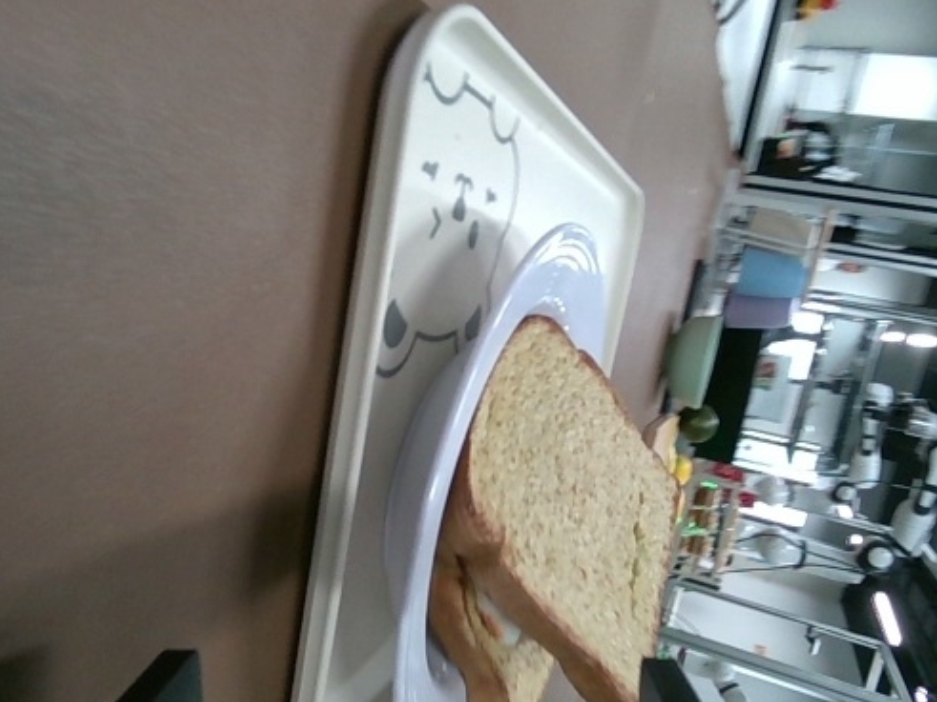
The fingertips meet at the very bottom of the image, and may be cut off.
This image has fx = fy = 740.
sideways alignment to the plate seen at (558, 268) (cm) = right 4.5
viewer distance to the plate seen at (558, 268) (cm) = 29.1
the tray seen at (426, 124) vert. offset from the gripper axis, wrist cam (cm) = up 14.6
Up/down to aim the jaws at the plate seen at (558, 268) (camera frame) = up
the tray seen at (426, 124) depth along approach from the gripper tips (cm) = 7.7
